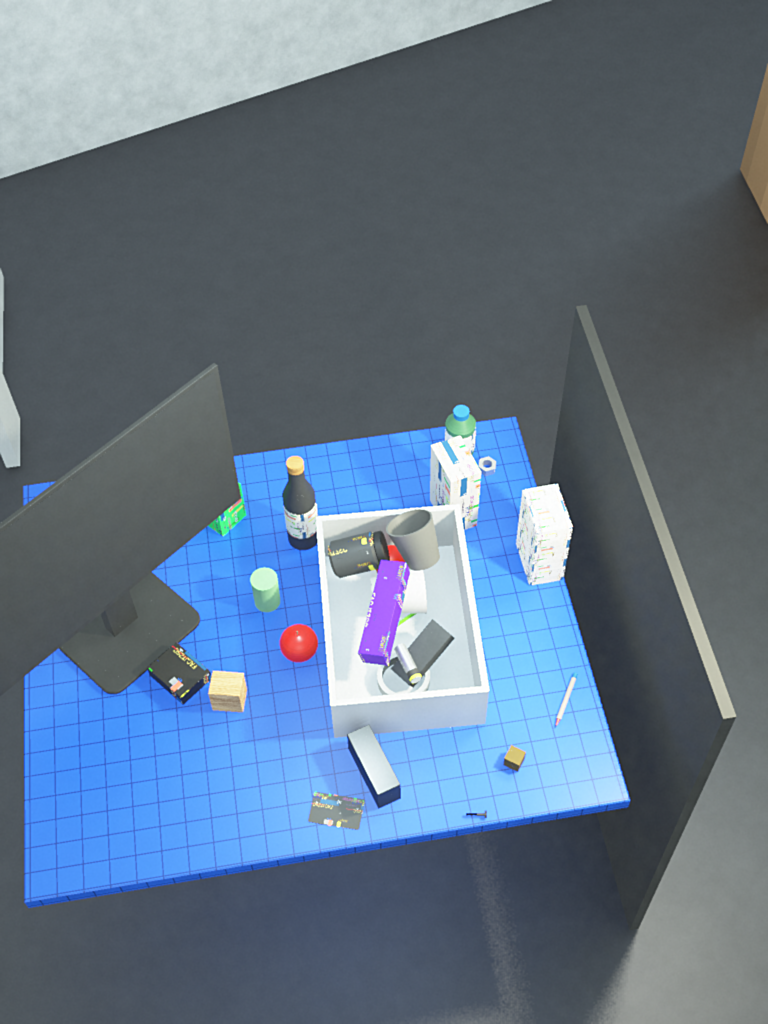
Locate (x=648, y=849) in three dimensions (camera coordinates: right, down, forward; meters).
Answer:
(0.501, 0.639, 2.413)

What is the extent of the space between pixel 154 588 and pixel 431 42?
2864 millimetres

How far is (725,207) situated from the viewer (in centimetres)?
396.7

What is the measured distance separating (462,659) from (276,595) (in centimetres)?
35.3

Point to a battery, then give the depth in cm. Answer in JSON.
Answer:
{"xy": [407, 663], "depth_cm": 217.8}

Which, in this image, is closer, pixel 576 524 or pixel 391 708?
pixel 391 708

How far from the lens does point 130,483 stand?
6.681ft

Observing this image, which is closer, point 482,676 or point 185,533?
point 482,676

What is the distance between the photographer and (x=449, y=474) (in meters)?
2.286

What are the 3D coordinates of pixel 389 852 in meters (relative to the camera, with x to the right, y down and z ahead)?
(0.012, 0.742, 2.774)

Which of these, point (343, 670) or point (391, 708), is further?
point (343, 670)

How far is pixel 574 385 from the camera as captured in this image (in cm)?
246.1

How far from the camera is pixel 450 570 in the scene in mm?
2364

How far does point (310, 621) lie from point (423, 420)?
50.46 inches

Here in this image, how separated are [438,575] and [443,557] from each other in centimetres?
4.1

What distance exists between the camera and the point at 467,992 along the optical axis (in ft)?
8.526

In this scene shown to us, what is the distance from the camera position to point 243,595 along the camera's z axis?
2.343 metres

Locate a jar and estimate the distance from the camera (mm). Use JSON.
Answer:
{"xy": [358, 553], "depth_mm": 2250}

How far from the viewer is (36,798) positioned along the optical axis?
2.117 meters
